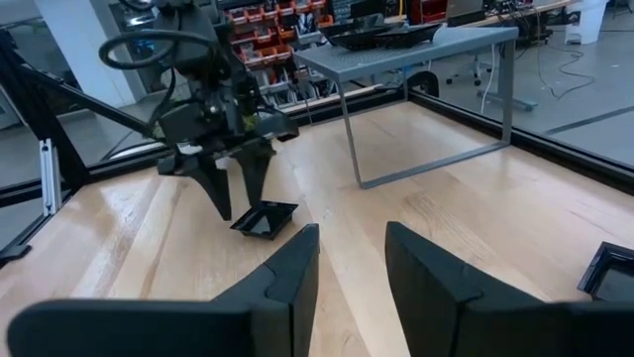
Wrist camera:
### Between the surface at [104, 222] and the surface at [429, 325], which is further from where the shot was taken?
surface at [104, 222]

### When you look at this photo, can you tell me which of the two, the surface at [383, 280] or the surface at [534, 66], is positioned farther away from the camera that took it?
surface at [534, 66]

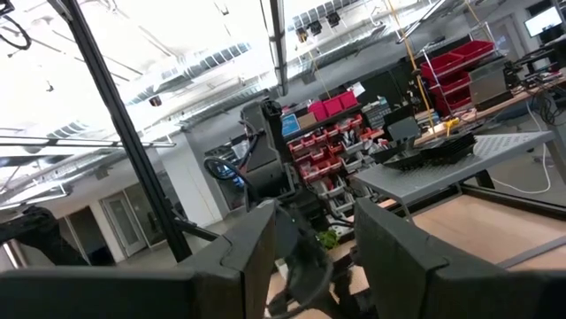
### Between the surface at [161, 167] and the surface at [476, 60], which is further from where the shot was taken?
surface at [161, 167]

### When you look at this photo, can you tell me which of the two, the surface at [52, 99] or the surface at [86, 212], is positioned farther away from the camera that took it?
surface at [86, 212]

